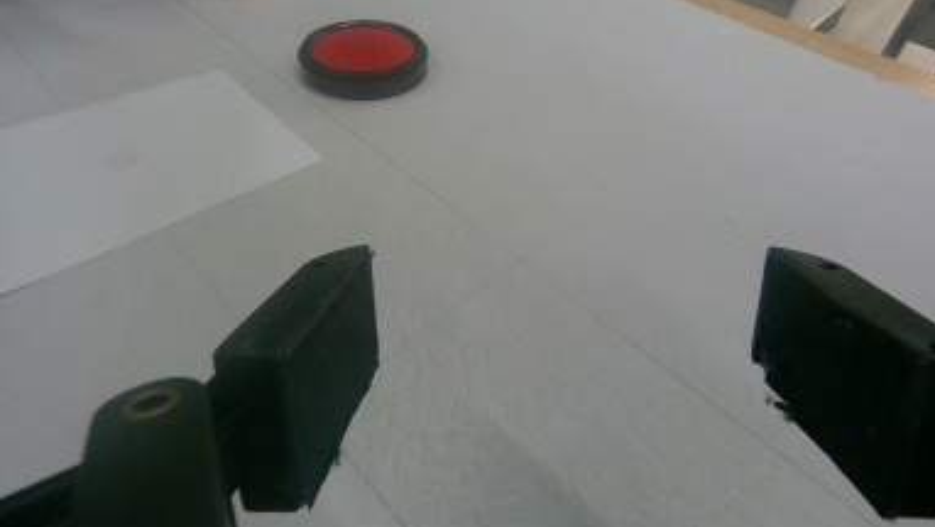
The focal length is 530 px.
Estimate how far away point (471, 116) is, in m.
0.275
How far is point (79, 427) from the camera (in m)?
0.148
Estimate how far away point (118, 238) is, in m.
0.197
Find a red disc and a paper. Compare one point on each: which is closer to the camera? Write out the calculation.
Red disc: at (361, 47), depth ≈ 29.3 cm
Paper: at (123, 165), depth ≈ 22.6 cm
Comparison: 22.6 < 29.3
Closer to the camera: paper
